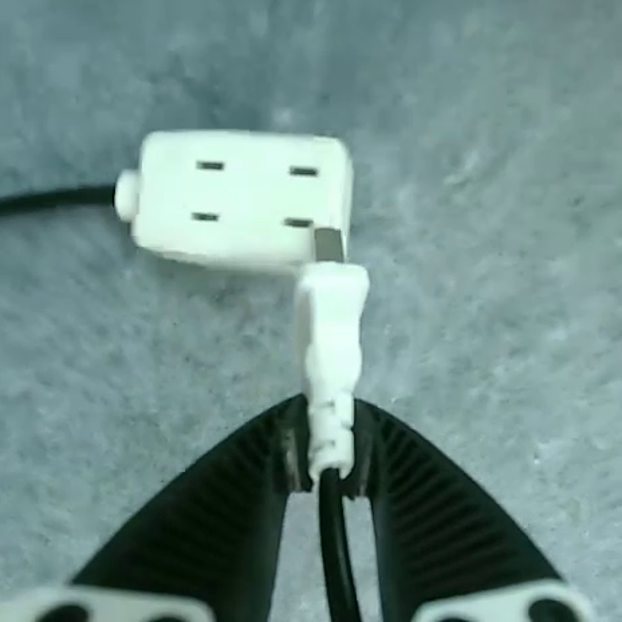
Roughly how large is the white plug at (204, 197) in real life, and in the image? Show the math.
Actual span ≈ 5.7 cm
Endpoints: (115, 192), (349, 207)
Span in the image = √((349 − 115)² + (207 − 192)²) = 234 px
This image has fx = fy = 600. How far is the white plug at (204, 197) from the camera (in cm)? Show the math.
Depth = focal length × actual span ÷ span in the image = 600 × 5.7 ÷ 234 = 14.6 cm
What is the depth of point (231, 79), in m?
0.148
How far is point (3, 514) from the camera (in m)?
0.209
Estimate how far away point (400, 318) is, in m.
0.175
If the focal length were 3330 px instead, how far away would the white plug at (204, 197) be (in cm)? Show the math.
Depth = focal length × actual span ÷ span in the image = 3330 × 5.7 ÷ 234 = 81.1 cm
